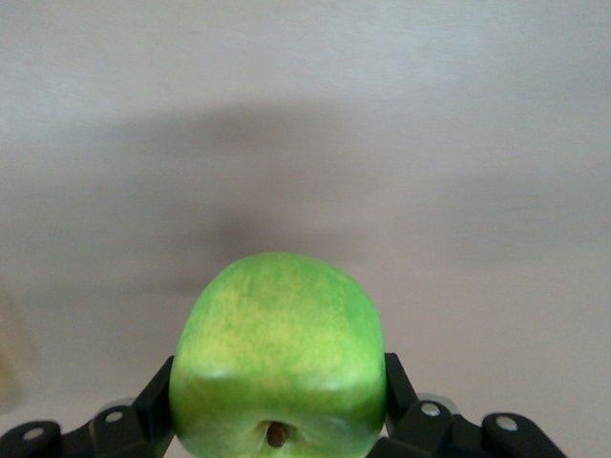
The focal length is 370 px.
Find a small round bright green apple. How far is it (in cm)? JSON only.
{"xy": [279, 376], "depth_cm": 10.4}
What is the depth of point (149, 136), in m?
0.289
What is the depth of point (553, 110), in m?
0.270
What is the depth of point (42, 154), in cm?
29.8
